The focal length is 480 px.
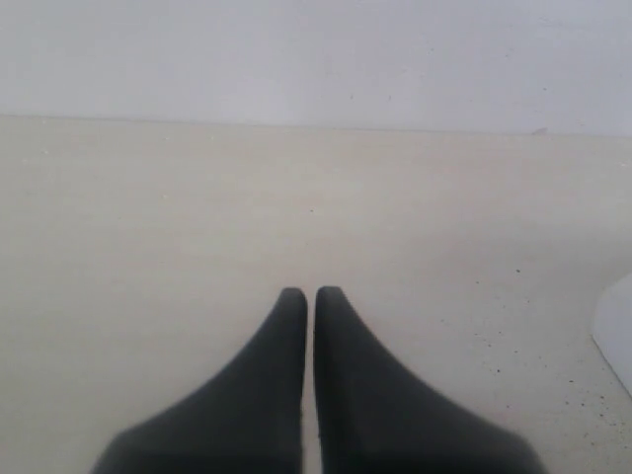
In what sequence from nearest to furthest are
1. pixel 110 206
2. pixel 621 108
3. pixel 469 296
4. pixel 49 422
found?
pixel 49 422 → pixel 469 296 → pixel 110 206 → pixel 621 108

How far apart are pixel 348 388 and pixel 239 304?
11.29 inches

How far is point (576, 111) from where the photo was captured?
61.5cm

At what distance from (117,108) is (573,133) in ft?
1.96

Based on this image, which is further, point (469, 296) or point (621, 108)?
point (621, 108)

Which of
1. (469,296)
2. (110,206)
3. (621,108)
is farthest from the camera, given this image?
(621,108)

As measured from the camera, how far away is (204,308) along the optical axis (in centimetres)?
34.7

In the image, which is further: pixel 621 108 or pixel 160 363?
pixel 621 108

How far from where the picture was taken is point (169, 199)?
0.48 metres

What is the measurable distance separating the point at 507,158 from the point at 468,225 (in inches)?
6.57

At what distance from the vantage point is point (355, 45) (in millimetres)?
591

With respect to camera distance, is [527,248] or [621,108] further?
[621,108]

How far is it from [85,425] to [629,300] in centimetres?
32.1

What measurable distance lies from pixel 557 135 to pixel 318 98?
12.05 inches

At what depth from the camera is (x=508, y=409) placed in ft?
0.90

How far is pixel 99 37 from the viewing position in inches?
24.07

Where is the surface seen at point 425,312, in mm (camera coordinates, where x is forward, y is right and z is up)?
(340, 77, -68)

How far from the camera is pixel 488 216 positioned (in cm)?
44.7

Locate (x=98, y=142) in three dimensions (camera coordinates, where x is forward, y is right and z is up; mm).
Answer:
(607, -267, 90)

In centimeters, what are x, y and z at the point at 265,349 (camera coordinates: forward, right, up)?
(8.5, -0.9, -2.3)

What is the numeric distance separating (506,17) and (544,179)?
19.6 cm

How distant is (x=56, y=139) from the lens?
614 mm

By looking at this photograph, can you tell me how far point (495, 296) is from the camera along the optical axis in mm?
353
